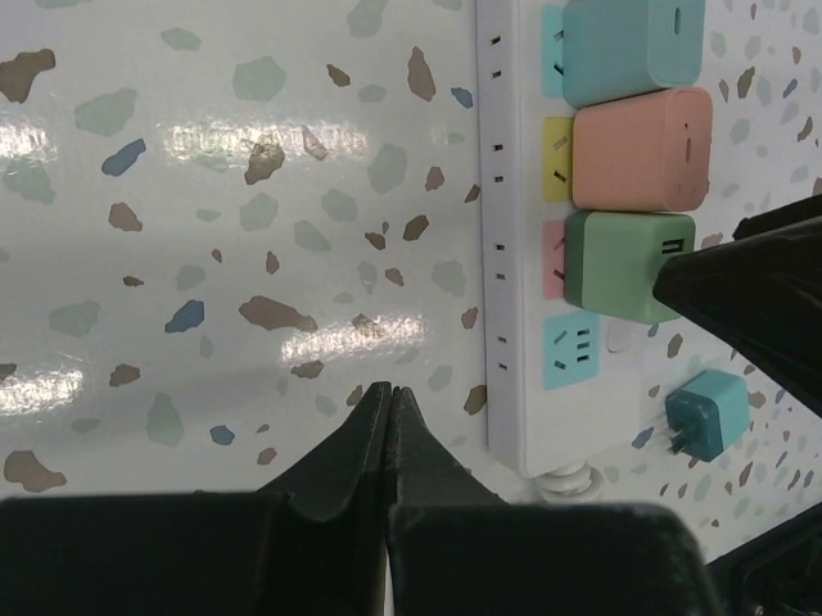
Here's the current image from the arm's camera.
Q1. Set the gripper width for the plug near x=709, y=413: how wide is it? Answer in a sentence.
A1. The span of the plug near x=709, y=413 from edge to edge is 49 mm.

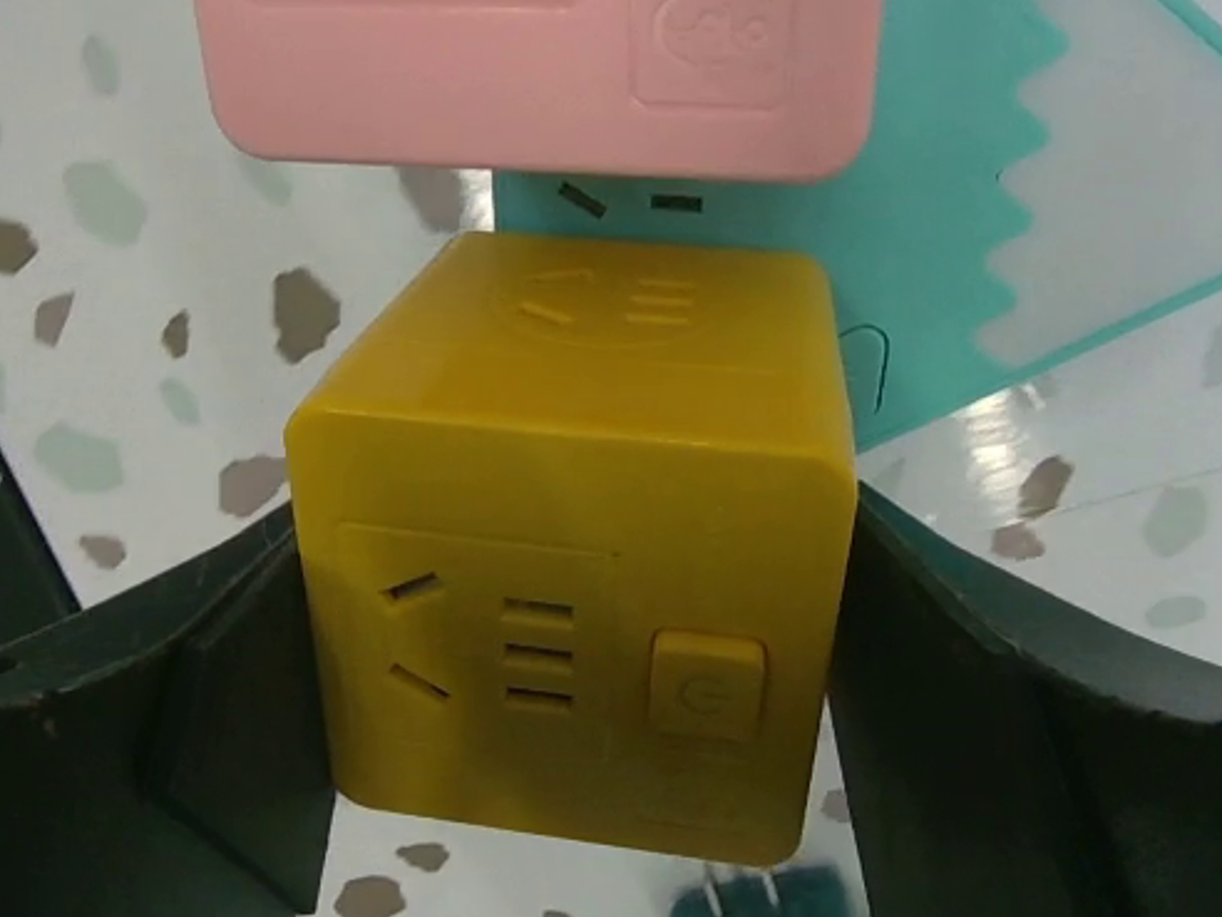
Q2. Set the gripper width for the yellow cube near x=574, y=463: how wide is it? Answer in a sentence.
A2. The span of the yellow cube near x=574, y=463 from edge to edge is 57 mm.

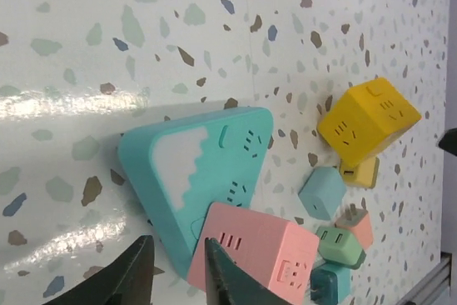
Q3. Set the gripper width for the teal socket block near x=322, y=192: how wide is it? Answer in a sentence.
A3. The span of the teal socket block near x=322, y=192 from edge to edge is 44 mm.

